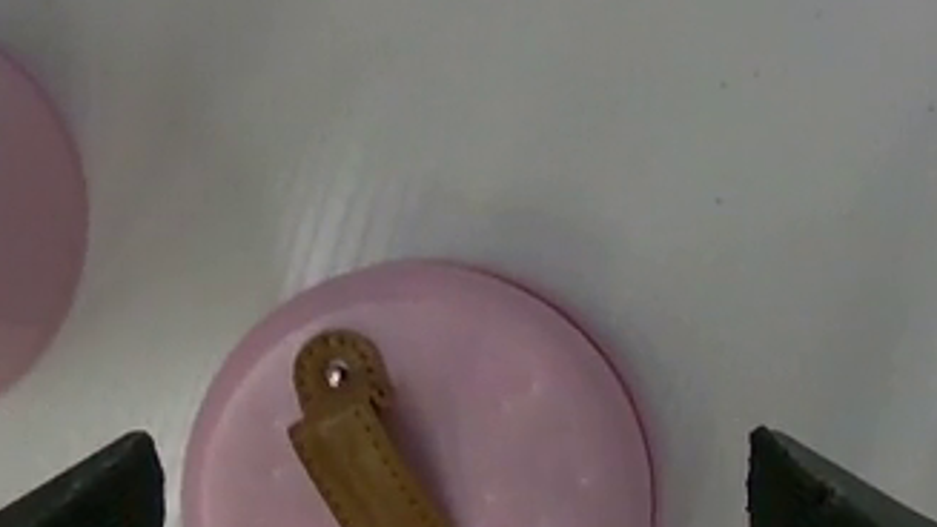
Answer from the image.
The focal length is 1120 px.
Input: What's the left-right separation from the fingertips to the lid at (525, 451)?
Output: Right: 0.6 in
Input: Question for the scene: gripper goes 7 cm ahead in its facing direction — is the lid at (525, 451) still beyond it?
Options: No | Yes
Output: No
